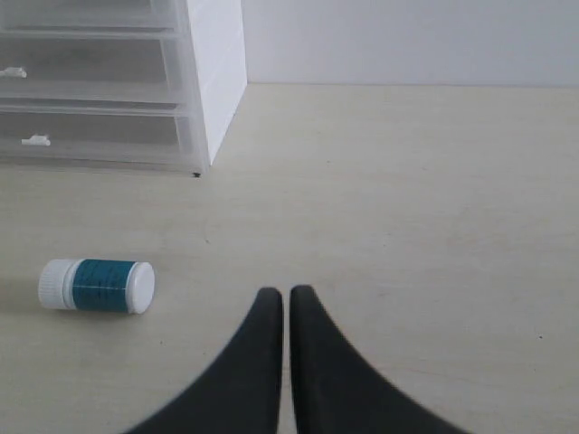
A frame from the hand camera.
width of the small teal-blue plastic bottle in scene = 3.6 centimeters.
the small teal-blue plastic bottle camera range = 31.0 centimeters.
